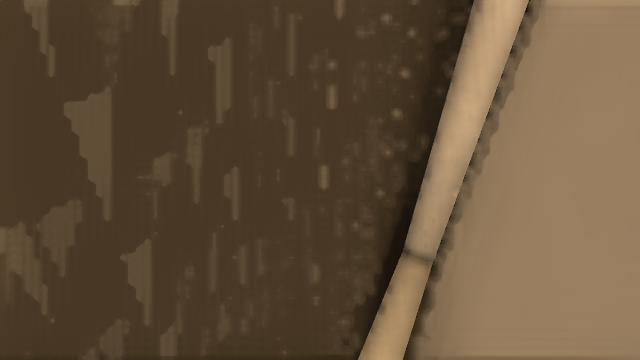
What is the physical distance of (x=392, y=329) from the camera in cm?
80.4

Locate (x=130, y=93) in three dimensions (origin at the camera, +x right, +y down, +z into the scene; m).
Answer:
(-0.034, -0.016, 0.068)

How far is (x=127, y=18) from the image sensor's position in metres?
0.06

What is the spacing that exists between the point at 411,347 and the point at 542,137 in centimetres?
49.8

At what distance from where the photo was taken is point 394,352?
0.76 m

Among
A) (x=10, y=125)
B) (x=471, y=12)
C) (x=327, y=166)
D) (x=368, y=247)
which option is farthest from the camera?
(x=471, y=12)

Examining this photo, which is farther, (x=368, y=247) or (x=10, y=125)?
(x=368, y=247)

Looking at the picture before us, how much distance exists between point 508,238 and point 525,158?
0.123ft

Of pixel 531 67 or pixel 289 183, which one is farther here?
pixel 531 67

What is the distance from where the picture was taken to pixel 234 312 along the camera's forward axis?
0.14m

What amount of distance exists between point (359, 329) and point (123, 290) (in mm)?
555

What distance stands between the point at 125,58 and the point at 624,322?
81 mm

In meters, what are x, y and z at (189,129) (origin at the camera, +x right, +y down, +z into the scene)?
(-0.030, -0.011, 0.085)

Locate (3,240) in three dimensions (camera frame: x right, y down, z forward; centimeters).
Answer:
(-4.7, 0.9, 5.6)

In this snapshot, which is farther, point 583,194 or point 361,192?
point 361,192

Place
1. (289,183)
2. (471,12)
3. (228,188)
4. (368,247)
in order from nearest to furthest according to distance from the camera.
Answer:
1. (228,188)
2. (289,183)
3. (368,247)
4. (471,12)

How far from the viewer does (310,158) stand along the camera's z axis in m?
0.16

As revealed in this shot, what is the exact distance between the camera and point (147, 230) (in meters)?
0.08

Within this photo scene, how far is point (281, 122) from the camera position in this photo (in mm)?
125

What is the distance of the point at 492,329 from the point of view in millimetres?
104

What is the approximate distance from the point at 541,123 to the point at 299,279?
0.14 m

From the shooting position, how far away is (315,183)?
17.6 cm

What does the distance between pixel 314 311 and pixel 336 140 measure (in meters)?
0.13
